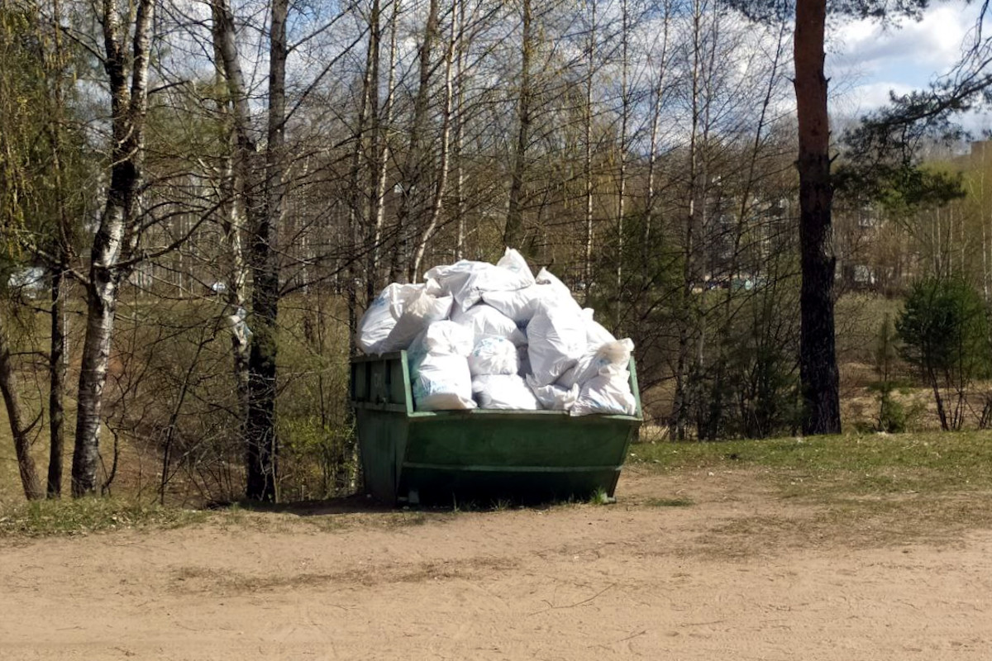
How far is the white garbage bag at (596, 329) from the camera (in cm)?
878.1
